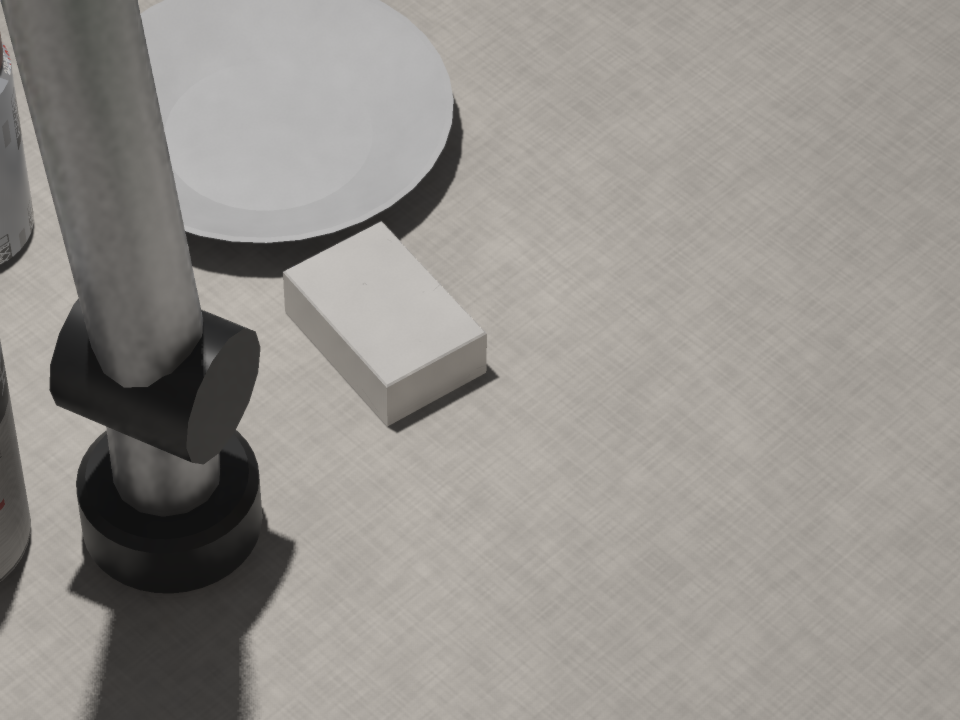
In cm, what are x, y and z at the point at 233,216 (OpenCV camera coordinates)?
(-10.9, -6.3, 133.6)

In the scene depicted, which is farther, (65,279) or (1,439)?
(65,279)

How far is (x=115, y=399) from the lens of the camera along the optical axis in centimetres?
113.9

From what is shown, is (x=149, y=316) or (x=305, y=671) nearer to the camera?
(x=149, y=316)

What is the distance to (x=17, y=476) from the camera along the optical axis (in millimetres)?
1191

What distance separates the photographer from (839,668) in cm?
119.6

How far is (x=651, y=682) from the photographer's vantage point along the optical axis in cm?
119.1

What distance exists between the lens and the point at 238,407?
1170mm

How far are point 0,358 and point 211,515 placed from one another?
11.2cm

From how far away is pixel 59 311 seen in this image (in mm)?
1311

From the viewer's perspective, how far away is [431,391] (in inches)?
50.15

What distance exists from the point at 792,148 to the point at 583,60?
10.9 centimetres

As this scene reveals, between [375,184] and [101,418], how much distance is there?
0.239m

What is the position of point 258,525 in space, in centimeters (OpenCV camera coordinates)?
(-9.0, 6.7, 122.4)

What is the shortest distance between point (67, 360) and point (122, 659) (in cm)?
13.0

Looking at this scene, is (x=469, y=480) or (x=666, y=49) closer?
(x=469, y=480)

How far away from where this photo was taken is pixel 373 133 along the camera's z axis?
137.6cm
